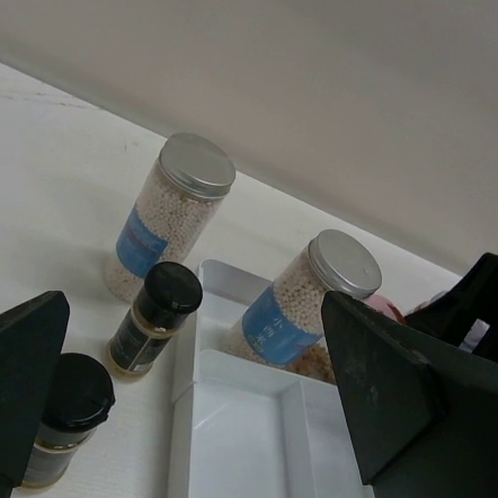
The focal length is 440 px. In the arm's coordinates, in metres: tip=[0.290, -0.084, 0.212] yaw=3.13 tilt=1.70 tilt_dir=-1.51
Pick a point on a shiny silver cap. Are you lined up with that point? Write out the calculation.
Shiny silver cap: pixel (194, 162)
Spot straight below the gripper: (95, 433)
Gap right in the picture ≈ 0.017 m
Gap up in the picture ≈ 0.174 m
Picture right, in the arm's axes = (cos(yaw), sin(yaw)) = (cos(3.13), sin(3.13)) = (-1.000, 0.012)
Picture up, in the arm's axes = (-sin(yaw), cos(yaw)) = (-0.012, -1.000)
Move = gap right × picture right + gap up × picture up = 0.017 × (-1.000, 0.012) + 0.174 × (-0.012, -1.000) = (-0.019, -0.174) m
New position = tip + move = (0.290, -0.084) + (-0.019, -0.174) = (0.271, -0.258) m
Length of the move = √((-0.019)² + (-0.174)²) = 0.175 m
Lined up (within 0.02 m)? 0.175 ≥ 0.02, so no
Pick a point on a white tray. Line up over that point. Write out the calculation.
White tray: pixel (261, 446)
Spot straight below the gripper: (95, 433)
Gap right in the picture ≈ 0.154 m
Gap up in the picture ≈ 0.060 m (measured parallel to the ground, though from here the point appears below the landing spot)
Picture right, in the arm's axes = (cos(yaw), sin(yaw)) = (cos(3.13), sin(3.13)) = (-1.000, 0.012)
Picture up, in the arm's axes = (-sin(yaw), cos(yaw)) = (-0.012, -1.000)
Move = gap right × picture right + gap up × picture up = 0.154 × (-1.000, 0.012) + 0.060 × (-0.012, -1.000) = (-0.155, -0.058) m
New position = tip + move = (0.290, -0.084) + (-0.155, -0.058) = (0.135, -0.142) m
Length of the move = √((-0.155)² + (-0.058)²) = 0.165 m
Lined up to begin with (within 0.02 m)? 0.165 ≥ 0.02, so no
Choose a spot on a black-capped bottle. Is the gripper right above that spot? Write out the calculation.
Black-capped bottle: pixel (171, 292)
Spot straight below the gripper: (95, 433)
Gap right in the picture ≈ 0.027 m
Gap up in the picture ≈ 0.093 m
Picture right, in the arm's axes = (cos(yaw), sin(yaw)) = (cos(3.13), sin(3.13)) = (-1.000, 0.012)
Picture up, in the arm's axes = (-sin(yaw), cos(yaw)) = (-0.012, -1.000)
Move = gap right × picture right + gap up × picture up = 0.027 × (-1.000, 0.012) + 0.093 × (-0.012, -1.000) = (-0.028, -0.093) m
New position = tip + move = (0.290, -0.084) + (-0.028, -0.093) = (0.262, -0.177) m
Length of the move = √((-0.028)² + (-0.093)²) = 0.097 m
Lined up (within 0.02 m)? 0.097 ≥ 0.02, so no
